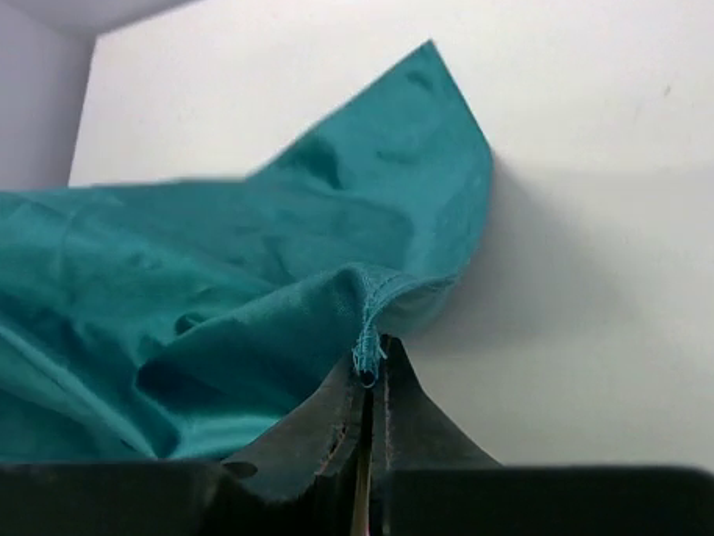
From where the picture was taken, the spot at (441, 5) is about 0.486 m away.
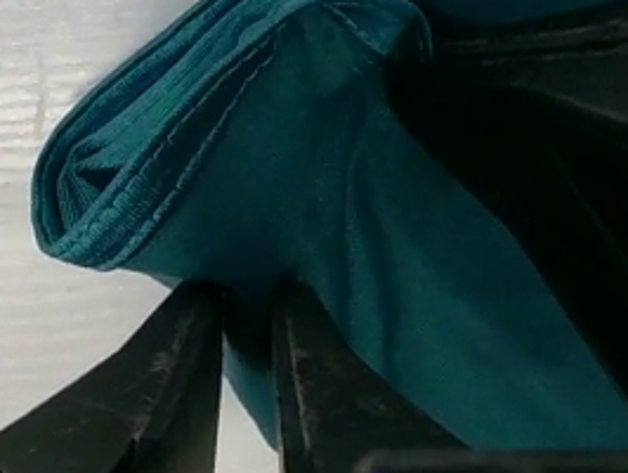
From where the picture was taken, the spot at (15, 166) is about 0.173 m away.
